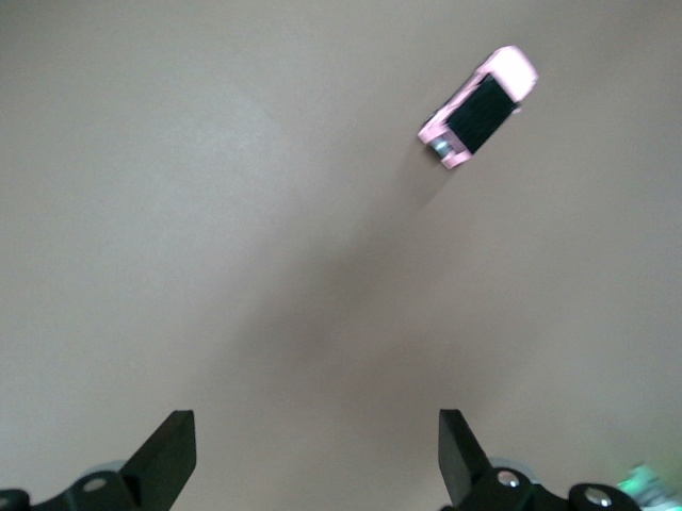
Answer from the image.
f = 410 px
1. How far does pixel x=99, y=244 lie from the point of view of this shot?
14.9 inches
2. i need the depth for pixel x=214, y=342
16.1 inches
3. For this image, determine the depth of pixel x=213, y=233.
15.5 inches
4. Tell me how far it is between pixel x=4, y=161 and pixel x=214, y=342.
9.6 inches
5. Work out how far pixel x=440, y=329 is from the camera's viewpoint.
17.5 inches
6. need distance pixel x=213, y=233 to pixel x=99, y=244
4.1 inches
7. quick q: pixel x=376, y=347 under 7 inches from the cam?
no
